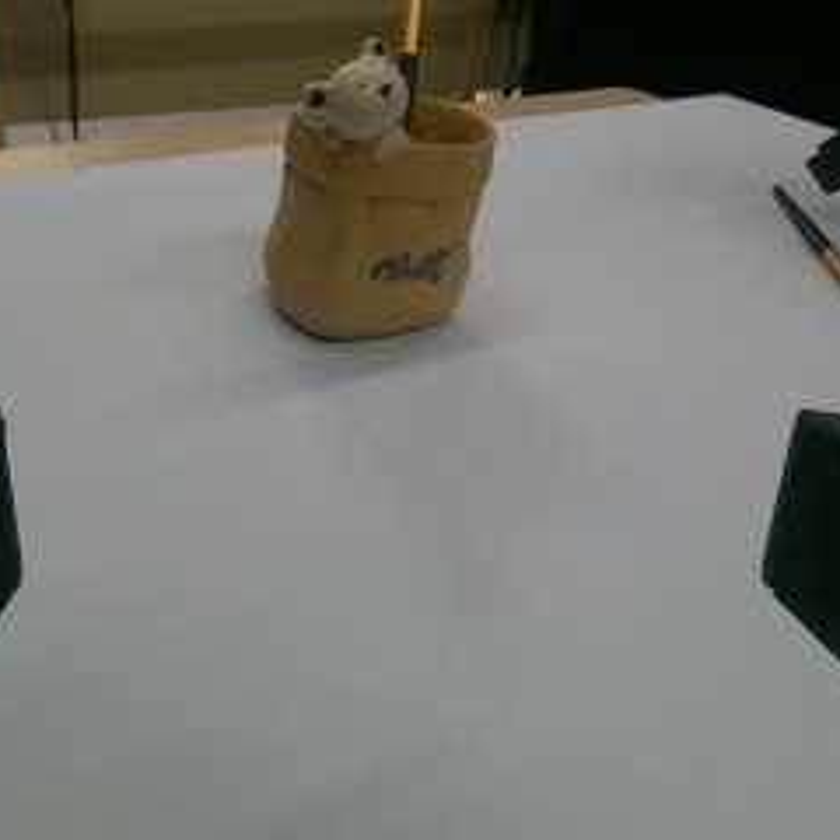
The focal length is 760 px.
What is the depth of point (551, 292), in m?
0.350
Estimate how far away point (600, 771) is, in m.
0.168
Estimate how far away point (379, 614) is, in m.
0.197
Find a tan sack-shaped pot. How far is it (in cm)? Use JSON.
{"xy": [369, 229], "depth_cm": 27.1}
